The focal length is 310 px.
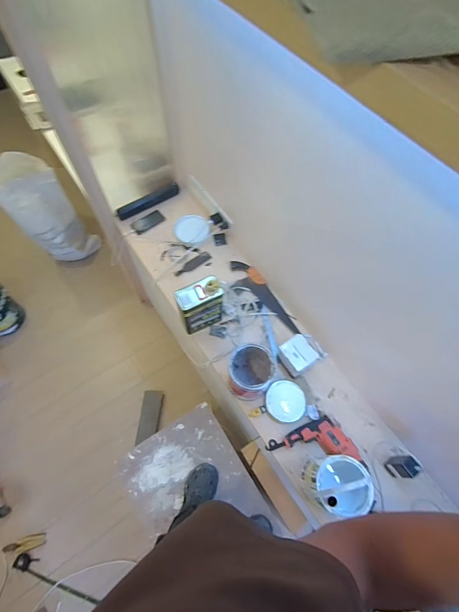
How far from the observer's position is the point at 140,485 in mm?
1323

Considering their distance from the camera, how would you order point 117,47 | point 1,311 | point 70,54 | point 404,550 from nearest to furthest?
point 404,550 < point 70,54 < point 117,47 < point 1,311

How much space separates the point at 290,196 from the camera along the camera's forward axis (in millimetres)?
1154

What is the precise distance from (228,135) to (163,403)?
1578 mm

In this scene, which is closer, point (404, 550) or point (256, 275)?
point (404, 550)

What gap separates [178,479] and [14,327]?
164.8 centimetres

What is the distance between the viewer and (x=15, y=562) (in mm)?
1713

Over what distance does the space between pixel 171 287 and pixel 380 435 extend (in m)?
1.032

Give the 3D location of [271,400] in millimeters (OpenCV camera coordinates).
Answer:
(161, 361, 1197)

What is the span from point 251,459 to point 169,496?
37.8cm

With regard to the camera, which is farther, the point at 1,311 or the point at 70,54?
the point at 1,311

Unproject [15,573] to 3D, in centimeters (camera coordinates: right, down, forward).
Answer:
(-116.7, 145.7, 170.5)

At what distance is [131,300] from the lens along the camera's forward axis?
2260mm

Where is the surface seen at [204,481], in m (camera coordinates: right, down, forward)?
(-0.102, 0.713, 1.273)

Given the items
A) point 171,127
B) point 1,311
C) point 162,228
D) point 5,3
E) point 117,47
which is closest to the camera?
point 5,3

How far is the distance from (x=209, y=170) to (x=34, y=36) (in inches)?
27.30

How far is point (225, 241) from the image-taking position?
5.131 ft

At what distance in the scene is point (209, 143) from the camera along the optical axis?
1.286 meters

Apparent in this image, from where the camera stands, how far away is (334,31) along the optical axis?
28.0cm

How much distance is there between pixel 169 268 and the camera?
1454mm

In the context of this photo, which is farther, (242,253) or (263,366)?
(242,253)

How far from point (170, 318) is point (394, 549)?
1.620 meters

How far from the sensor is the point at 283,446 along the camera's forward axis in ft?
3.749
